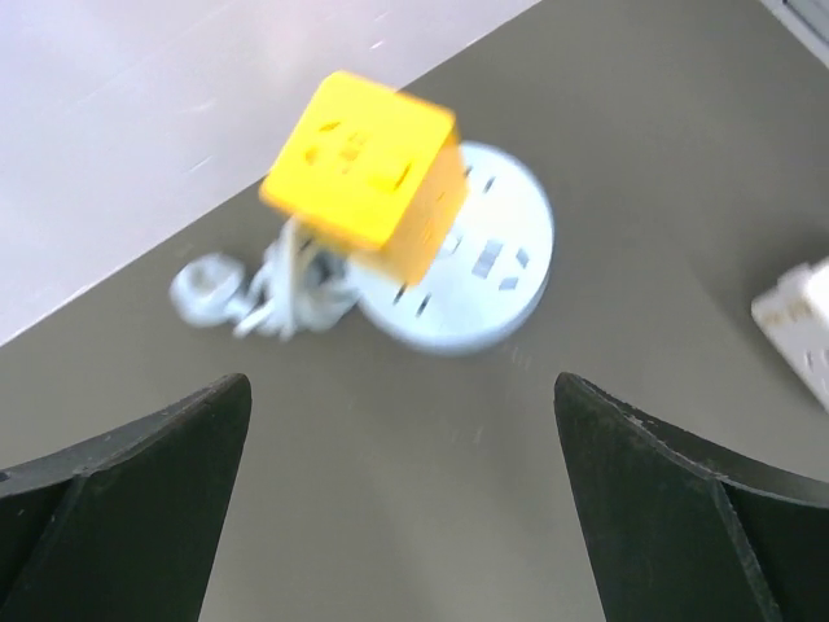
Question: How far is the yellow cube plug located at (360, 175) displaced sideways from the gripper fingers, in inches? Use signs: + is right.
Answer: -0.6

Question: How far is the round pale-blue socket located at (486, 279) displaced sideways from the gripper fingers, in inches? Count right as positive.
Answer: +1.4

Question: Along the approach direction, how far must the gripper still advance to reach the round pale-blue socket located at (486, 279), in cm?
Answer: 8.1

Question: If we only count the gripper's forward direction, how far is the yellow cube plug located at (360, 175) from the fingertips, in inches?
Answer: 3.1

